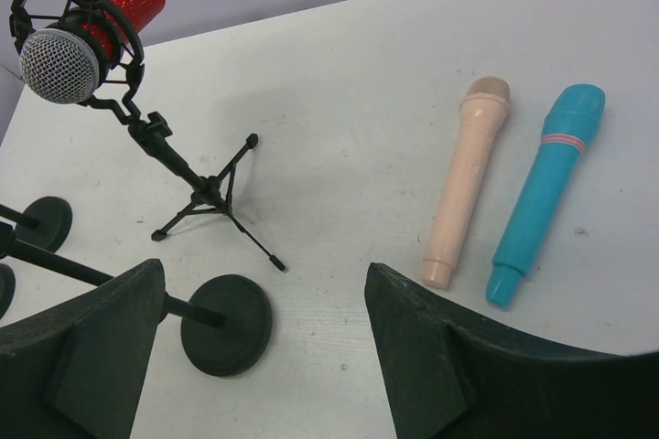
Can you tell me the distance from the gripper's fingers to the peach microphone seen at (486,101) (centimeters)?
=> 37.4 centimetres.
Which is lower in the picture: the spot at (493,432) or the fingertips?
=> The spot at (493,432).
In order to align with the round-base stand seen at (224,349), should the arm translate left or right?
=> Left.
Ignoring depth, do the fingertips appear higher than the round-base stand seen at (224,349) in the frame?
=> Yes.
